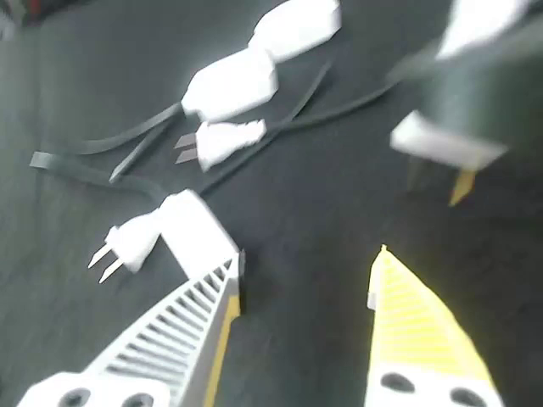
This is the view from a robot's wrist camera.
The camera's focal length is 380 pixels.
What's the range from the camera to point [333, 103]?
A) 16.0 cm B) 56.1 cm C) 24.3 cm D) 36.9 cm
C)
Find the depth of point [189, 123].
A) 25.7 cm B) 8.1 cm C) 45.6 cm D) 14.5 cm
A)
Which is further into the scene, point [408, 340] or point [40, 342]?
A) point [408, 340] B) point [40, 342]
B)
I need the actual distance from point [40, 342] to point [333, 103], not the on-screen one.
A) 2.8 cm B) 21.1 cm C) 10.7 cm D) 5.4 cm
B)
